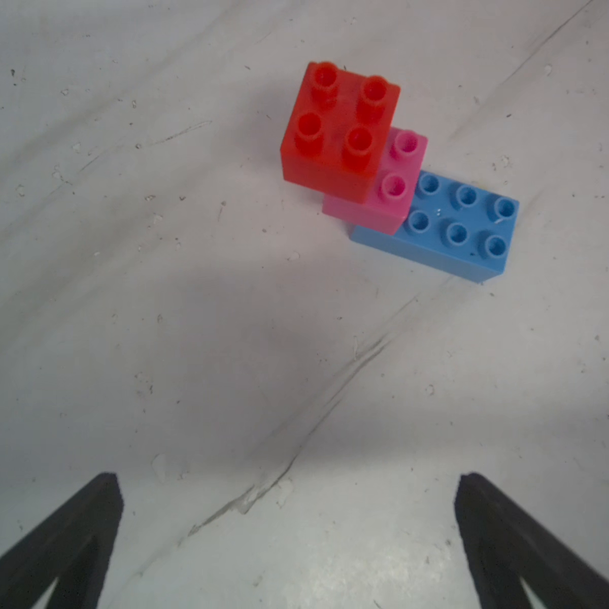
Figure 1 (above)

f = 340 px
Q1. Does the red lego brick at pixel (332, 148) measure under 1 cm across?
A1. no

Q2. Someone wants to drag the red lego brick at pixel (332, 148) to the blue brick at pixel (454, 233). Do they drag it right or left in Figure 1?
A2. right

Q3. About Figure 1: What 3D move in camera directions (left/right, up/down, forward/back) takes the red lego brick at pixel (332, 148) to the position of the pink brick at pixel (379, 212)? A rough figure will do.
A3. right: 2 cm, down: 1 cm and forward: 2 cm

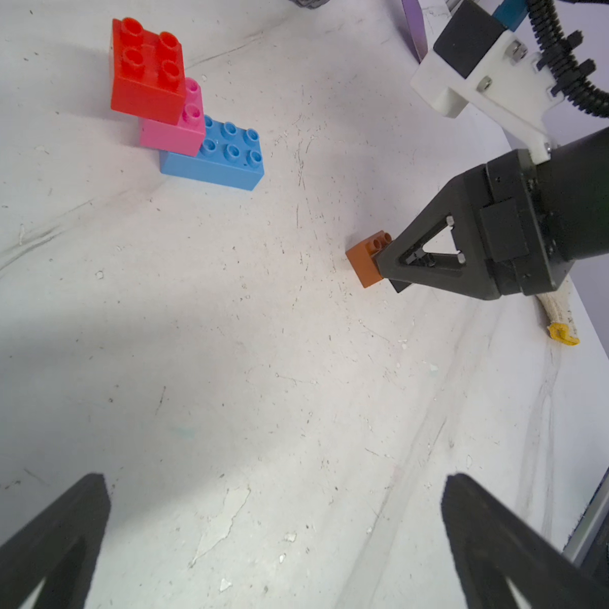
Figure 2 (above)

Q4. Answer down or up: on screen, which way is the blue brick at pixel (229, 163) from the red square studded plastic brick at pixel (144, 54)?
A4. down

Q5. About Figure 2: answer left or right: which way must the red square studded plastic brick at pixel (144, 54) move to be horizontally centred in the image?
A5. right

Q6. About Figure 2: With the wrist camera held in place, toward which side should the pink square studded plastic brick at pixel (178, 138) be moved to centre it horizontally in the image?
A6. right

